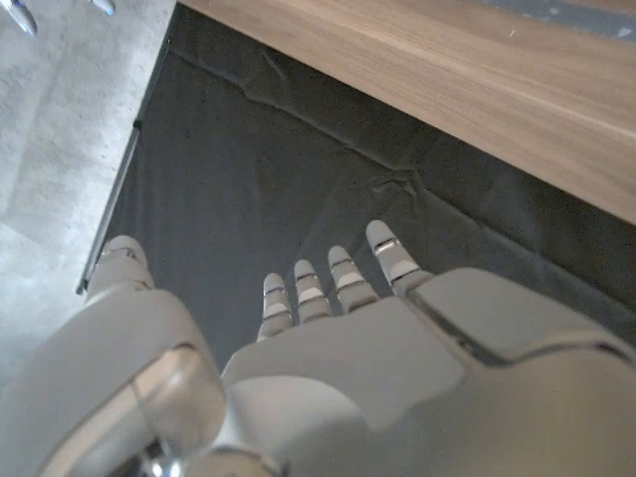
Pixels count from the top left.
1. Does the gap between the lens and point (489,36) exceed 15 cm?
Yep.
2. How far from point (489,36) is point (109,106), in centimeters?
Around 98.5 cm.
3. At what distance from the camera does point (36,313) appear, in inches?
Around 37.1 in.
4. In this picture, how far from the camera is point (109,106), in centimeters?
Around 82.8 cm.
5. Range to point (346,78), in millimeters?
Around 526 mm.
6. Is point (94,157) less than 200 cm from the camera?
Yep.
